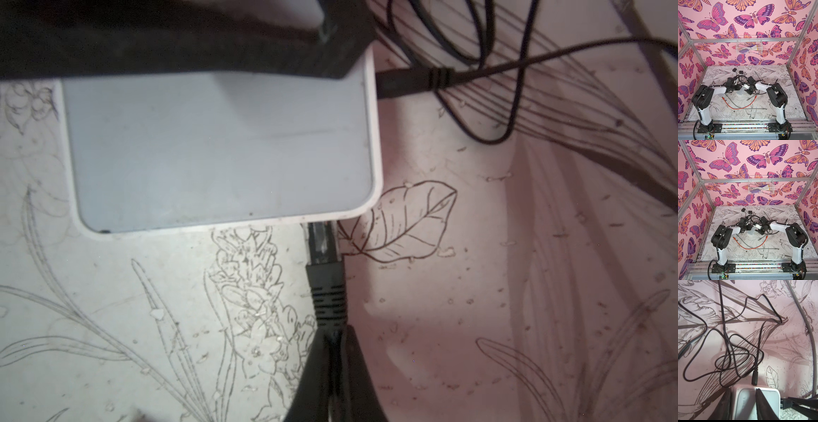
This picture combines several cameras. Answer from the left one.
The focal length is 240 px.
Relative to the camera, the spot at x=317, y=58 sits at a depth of 6 centimeters.
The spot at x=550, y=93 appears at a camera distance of 9 centimeters.
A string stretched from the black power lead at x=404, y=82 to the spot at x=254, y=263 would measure 8 centimeters.
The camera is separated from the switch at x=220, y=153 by 8 centimeters.
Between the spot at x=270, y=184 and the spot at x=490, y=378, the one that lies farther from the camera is the spot at x=490, y=378.
